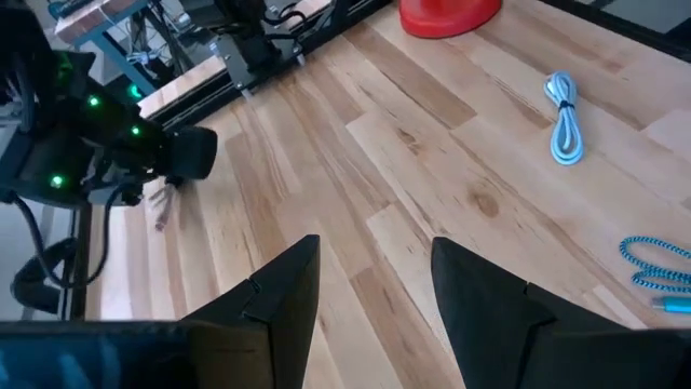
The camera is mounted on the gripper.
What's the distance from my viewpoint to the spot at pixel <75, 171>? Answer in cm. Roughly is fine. 33 cm
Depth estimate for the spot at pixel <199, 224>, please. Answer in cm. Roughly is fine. 46 cm
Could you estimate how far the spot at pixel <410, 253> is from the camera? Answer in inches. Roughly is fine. 13 in
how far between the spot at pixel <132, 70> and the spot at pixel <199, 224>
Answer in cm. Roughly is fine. 135 cm
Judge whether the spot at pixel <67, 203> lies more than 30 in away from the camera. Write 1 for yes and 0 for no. 0
